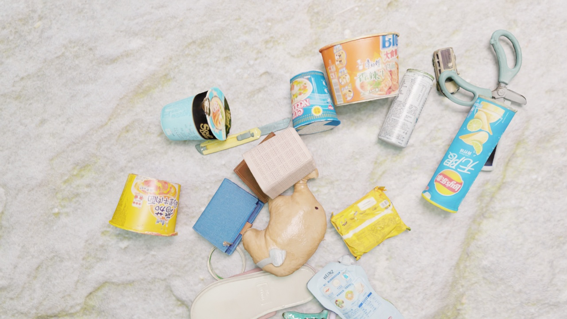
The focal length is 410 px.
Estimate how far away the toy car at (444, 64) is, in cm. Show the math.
Edges: (446, 47), (452, 94)
Actual size across the view ≈ 9.0 cm
Size in pixels = √((452 - 446)² + (94 - 47)²) = 47 px
Depth = focal length × actual size / size in pixels = 410 × 9.0 / 47 = 78.5 cm
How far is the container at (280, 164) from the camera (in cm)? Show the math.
Edges: (246, 184), (304, 143)
Actual size across the view ≈ 13.8 cm
Size in pixels = √((304 - 246)² + (184 - 143)²) = 71 px
Depth = focal length × actual size / size in pixels = 410 × 13.8 / 71 = 79.7 cm
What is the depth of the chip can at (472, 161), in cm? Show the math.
Edges: (499, 102), (436, 206)
Actual size across the view ≈ 22.3 cm
Size in pixels = √((499 - 436)² + (206 - 102)²) = 122 px
Depth = focal length × actual size / size in pixels = 410 × 22.3 / 122 = 74.9 cm
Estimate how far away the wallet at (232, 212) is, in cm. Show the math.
Edges: (245, 190), (211, 243)
Actual size across the view ≈ 13.4 cm
Size in pixels = √((245 - 211)² + (243 - 190)²) = 63 px
Depth = focal length × actual size / size in pixels = 410 × 13.4 / 63 = 87.2 cm
